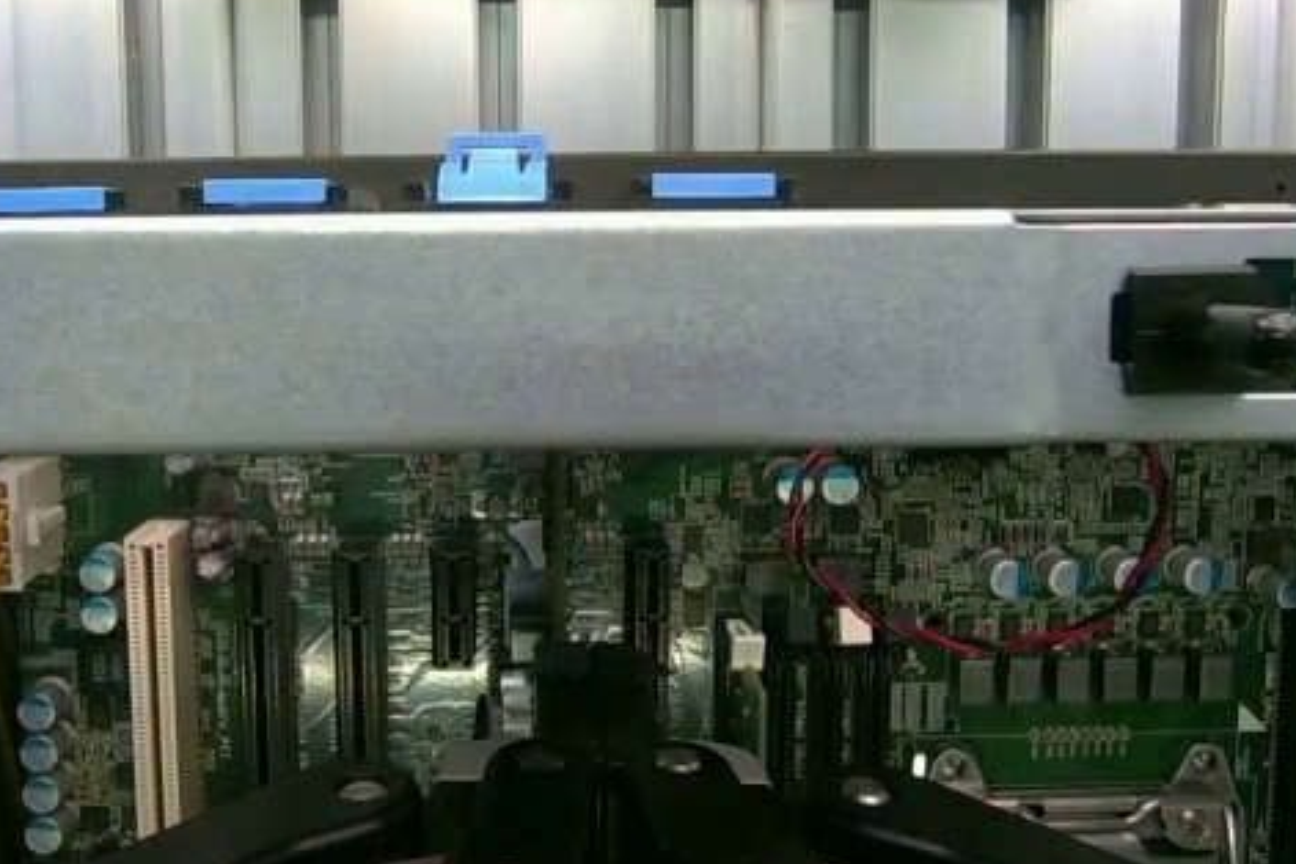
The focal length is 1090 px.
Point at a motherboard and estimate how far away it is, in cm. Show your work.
Pixel: (361, 603)
Edges: (23, 676), (1278, 676)
Size in the image = 1278 - 23 = 1255 px
Actual size: about 27.3 cm
Distance from the camera = focal length * actual size / size in the image = 1090 * 27.3 / 1255 = 23.7 cm
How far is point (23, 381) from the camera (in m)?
0.08
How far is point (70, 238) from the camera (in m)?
0.08
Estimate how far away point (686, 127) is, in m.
0.25
